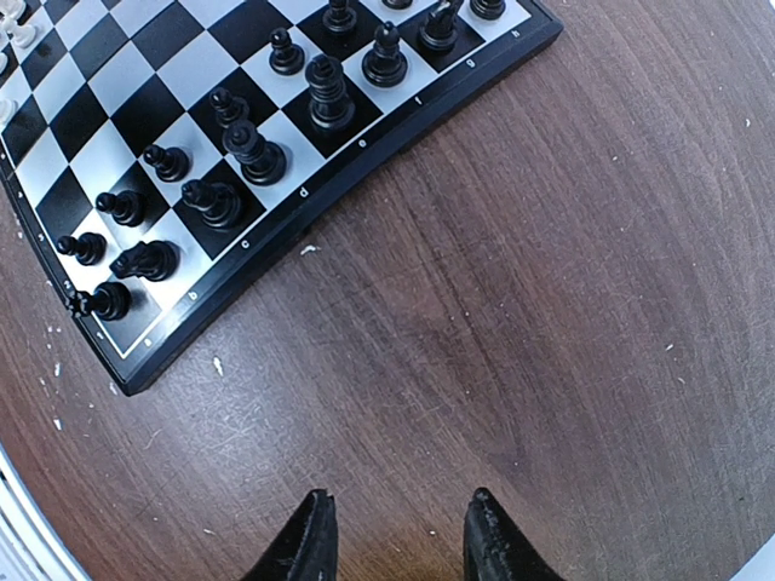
[request] Report the distance the board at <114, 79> lies ahead of the fingertips along the gripper's heading. (Unit: millimetres)
[reply] 119 millimetres.
[request] In the gripper's own coordinates, how far up or down is the board from its approach axis (millimetres)?
[reply] Up by 120 millimetres.
[request] Fingertips to the black chessmen at <87, 247>: how far (millimetres)?
[reply] 164 millimetres.
[request] Does the end effector need a leftward or rightward shift to align with the board?
[reply] Left.
